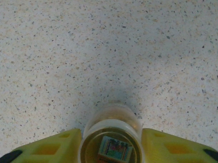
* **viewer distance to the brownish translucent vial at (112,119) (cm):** 9
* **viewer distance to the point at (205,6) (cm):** 18
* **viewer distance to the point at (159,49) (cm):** 18
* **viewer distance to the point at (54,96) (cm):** 18
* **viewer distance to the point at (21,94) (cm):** 19
